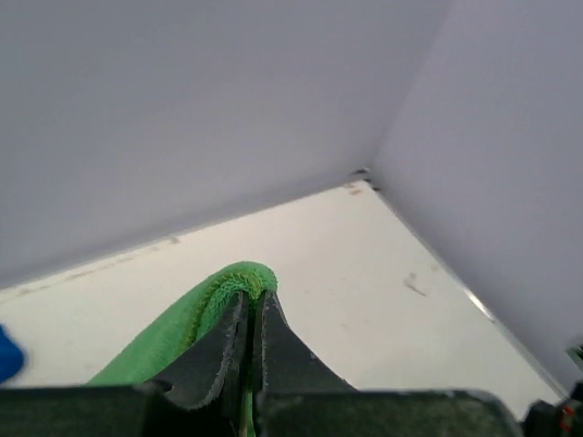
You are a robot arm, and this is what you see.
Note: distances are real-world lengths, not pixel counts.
**How far do you reckon the spot at (371, 4) is from the spot at (153, 232)?**
48.1 centimeters.

**Work out how far the spot at (152, 195) is from the camera's viewpoint.**
63.3 centimeters.

**Do you think the spot at (479, 349) or the spot at (371, 4) is closer to the camera?**
The spot at (371, 4).

**distance camera the spot at (153, 232)**
69.6 centimeters.

